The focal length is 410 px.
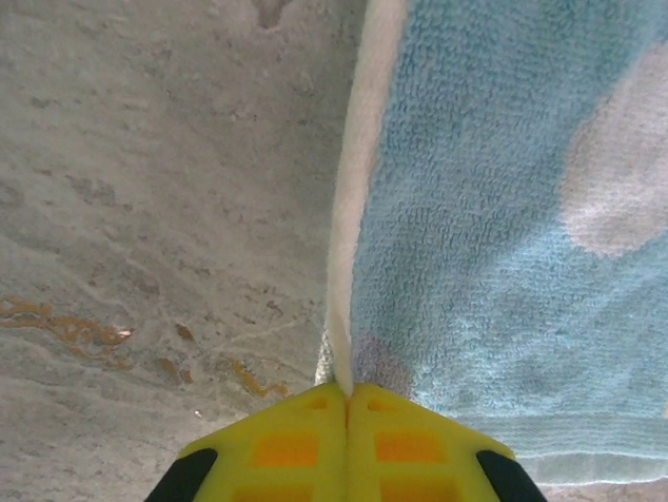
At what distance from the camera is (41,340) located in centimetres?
8.2

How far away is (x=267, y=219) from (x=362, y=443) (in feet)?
0.147

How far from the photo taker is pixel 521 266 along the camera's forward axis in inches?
3.66

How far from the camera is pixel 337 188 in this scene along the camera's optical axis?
0.082m

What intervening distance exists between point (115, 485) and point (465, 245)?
0.098m

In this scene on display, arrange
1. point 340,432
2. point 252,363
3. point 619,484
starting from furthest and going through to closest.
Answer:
point 619,484, point 252,363, point 340,432

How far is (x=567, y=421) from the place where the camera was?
4.50 inches

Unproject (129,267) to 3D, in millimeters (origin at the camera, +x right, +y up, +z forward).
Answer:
(-40, -3, 81)

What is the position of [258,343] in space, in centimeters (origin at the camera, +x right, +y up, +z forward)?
(-1.7, -2.0, 9.2)

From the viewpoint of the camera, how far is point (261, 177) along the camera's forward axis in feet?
0.264

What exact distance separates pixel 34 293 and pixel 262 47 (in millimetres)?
63

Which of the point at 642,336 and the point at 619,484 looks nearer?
the point at 642,336

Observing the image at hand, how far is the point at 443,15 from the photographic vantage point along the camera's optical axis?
0.240ft

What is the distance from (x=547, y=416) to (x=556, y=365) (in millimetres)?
17

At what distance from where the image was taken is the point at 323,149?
0.081 meters

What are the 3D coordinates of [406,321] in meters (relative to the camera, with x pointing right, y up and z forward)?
(0.016, -0.016, 0.092)

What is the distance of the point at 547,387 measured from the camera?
0.352 ft

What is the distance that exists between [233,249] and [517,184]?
0.061 metres

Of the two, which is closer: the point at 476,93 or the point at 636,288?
the point at 476,93

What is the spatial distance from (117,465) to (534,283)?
0.105 metres

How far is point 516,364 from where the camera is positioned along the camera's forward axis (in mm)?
102

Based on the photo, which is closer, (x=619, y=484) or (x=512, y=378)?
(x=512, y=378)

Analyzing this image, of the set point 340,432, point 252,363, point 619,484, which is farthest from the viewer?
point 619,484
